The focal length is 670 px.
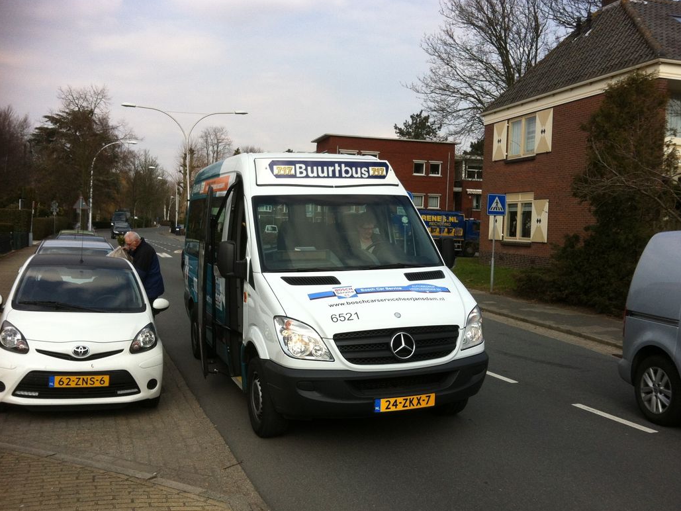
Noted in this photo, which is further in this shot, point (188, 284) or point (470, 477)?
point (188, 284)

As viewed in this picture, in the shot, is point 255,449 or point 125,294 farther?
point 125,294

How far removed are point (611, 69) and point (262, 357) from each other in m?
20.0

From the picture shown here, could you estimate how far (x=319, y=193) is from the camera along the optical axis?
256 inches

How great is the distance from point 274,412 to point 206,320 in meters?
2.59

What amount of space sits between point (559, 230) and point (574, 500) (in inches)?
802

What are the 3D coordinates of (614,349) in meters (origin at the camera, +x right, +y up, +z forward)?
(4.66, -1.60, 11.29)

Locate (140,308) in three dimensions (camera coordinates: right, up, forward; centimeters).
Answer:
(-215, -57, 716)

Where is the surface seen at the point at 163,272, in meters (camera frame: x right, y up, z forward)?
(-6.32, -0.60, 23.81)

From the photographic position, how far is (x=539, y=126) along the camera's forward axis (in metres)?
25.0

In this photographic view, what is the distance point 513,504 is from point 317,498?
132 centimetres

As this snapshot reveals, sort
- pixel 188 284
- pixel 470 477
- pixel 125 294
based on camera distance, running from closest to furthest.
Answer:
pixel 470 477, pixel 125 294, pixel 188 284

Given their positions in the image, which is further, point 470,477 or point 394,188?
point 394,188

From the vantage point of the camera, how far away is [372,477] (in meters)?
4.97

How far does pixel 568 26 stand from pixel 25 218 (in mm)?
31560

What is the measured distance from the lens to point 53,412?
6.56 meters

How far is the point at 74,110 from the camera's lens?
197 feet

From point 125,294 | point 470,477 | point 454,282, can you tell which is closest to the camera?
point 470,477

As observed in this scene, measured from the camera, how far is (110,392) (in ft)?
20.7

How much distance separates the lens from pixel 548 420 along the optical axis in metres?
6.61

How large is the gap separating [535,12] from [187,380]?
102 ft

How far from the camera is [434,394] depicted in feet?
17.8

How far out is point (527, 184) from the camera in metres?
25.7
